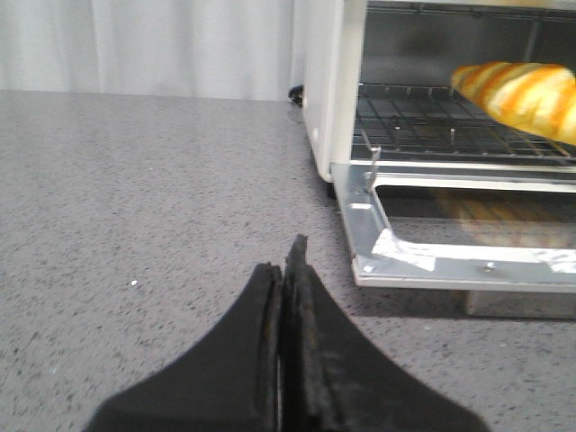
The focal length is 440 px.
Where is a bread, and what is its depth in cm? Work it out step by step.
Location: (528, 96)
Opposite edges: (513, 126), (516, 63)
Span in pixels = sqrt((516 - 513)^2 + (126 - 63)^2) = 63 px
Physical span: about 5.8 cm
Depth = focal length * physical span / span in pixels = 440 * 5.8 / 63 = 40.5 cm
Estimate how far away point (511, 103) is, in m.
0.384
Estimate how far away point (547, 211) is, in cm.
42.9
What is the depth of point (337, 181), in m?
0.371
